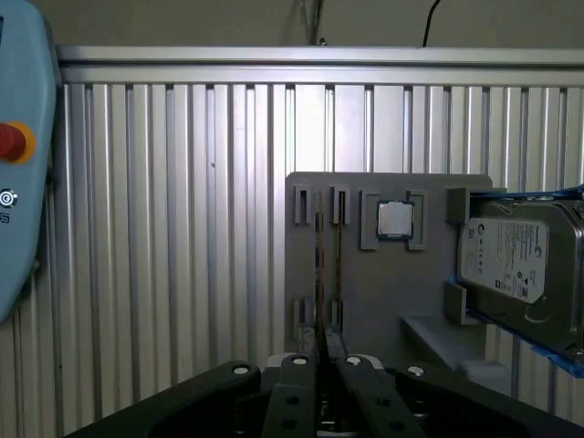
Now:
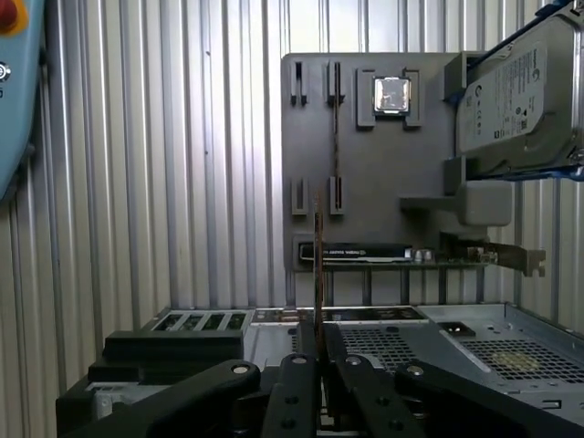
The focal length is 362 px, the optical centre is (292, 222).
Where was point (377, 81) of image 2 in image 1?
[381, 206]
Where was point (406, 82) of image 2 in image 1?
[410, 207]
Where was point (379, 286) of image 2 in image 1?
hidden
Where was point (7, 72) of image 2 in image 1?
[14, 197]
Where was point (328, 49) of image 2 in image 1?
[333, 168]
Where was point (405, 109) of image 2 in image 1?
[408, 232]
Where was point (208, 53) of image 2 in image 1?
[213, 165]
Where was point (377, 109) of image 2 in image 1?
[380, 232]
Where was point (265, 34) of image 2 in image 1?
[271, 151]
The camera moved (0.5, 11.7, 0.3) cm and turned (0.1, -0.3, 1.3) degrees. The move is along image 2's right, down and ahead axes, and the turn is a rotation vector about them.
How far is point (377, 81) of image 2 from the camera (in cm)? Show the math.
In image 1: (381, 206)
Lens distortion: small
Corrected for the turn = (381, 206) rotated by (-0.1, 0.3, -1.3) degrees = (383, 205)
Shift in y = 205 - 81 = 124 px
Pixels from centre = 205 - 222 = -17 px
Depth = (focal length · move down - pixels from centre · move ahead) / shift = (362 · 11.7 - (-17) · 0.3) / 124 = (4235.4 - (-5.1)) / 124 = 4240.5 / 124 = 34.2 cm
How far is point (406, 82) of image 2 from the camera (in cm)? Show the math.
In image 1: (410, 207)
Lens distortion: small
Corrected for the turn = (410, 207) rotated by (-0.1, 0.3, -1.3) degrees = (412, 205)
Shift in y = 205 - 82 = 123 px
Pixels from centre = 205 - 222 = -17 px
Depth = (focal length · move down - pixels from centre · move ahead) / shift = (362 · 11.7 - (-17) · 0.3) / 123 = (4235.4 - (-5.1)) / 123 = 4240.5 / 123 = 34.5 cm
